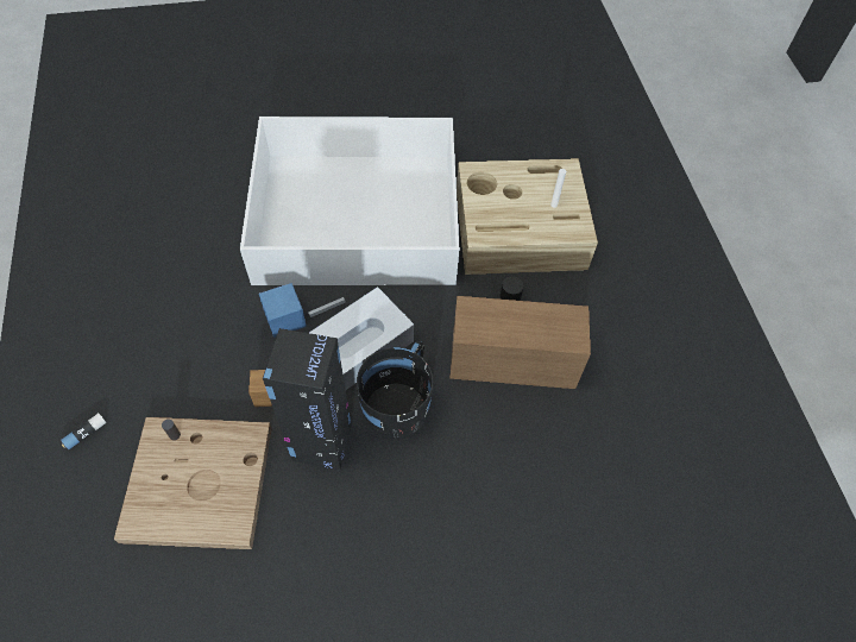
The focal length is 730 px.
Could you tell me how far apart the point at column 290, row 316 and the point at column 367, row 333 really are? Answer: 0.10 meters
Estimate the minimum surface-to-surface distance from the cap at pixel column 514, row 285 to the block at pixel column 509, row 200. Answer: 0.02 meters
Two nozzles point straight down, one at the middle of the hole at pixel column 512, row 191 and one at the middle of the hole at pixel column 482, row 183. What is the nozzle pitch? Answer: 0.04 meters
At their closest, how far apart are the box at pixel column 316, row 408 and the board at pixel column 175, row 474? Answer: 0.03 meters
